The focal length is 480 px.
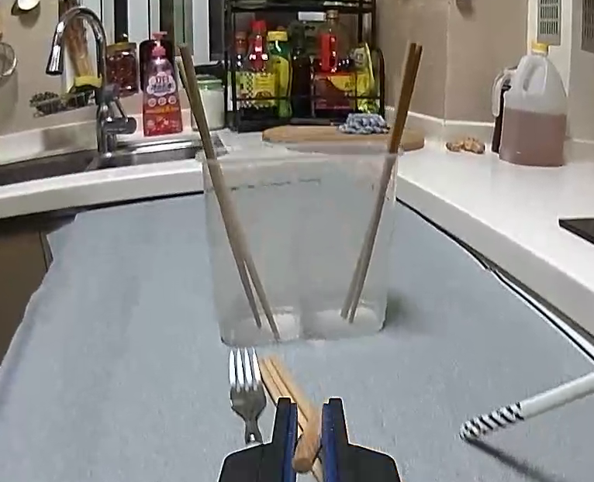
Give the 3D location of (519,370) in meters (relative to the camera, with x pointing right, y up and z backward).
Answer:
(0.177, -0.099, -0.339)

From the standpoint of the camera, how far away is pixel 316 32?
1240 millimetres

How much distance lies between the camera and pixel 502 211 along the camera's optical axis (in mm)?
557

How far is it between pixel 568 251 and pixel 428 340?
191mm

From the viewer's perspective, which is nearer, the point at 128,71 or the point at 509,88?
the point at 509,88

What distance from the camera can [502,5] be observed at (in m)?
0.910

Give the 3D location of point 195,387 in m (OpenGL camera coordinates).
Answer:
(-0.076, -0.107, -0.335)

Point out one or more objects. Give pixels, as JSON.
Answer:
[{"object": "clear divided holder", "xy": [302, 246]}]

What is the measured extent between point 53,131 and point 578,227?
4.243 ft

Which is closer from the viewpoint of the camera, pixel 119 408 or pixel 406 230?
pixel 119 408

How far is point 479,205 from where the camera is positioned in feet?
1.904

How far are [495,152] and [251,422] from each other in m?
0.887

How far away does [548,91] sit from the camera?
2.666ft

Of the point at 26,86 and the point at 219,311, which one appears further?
the point at 26,86

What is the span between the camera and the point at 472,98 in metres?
0.976

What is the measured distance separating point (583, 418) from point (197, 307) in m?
0.351

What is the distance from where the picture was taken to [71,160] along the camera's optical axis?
3.660ft

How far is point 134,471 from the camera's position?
25.5 centimetres
